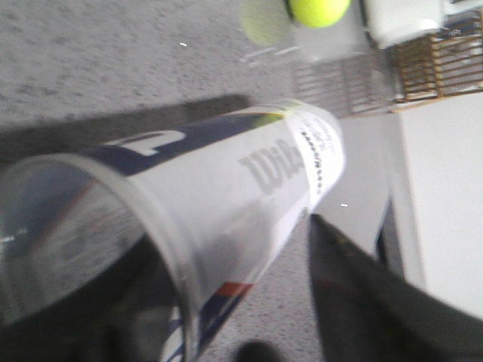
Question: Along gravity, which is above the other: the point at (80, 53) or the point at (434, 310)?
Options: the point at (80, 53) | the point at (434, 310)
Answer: the point at (434, 310)

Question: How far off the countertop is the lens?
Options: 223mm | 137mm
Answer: 137mm

